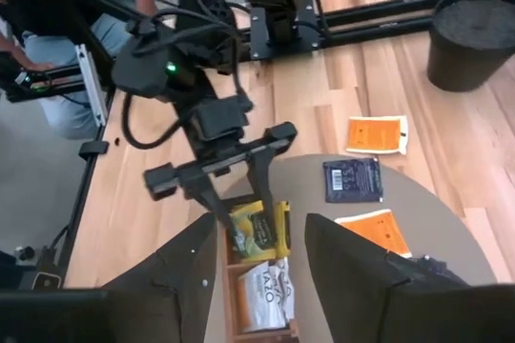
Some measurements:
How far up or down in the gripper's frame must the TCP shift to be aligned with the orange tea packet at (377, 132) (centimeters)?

The gripper should go 4.8 centimeters down.

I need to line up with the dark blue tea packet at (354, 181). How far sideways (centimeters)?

Maybe 15.4 centimeters to the right.

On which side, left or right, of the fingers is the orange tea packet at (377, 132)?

Right, I think.

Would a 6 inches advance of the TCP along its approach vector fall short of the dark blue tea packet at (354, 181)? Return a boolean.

True

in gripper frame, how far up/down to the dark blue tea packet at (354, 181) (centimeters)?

Move 10.5 centimeters down.

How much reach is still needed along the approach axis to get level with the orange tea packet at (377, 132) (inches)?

Around 13.9 inches forward.

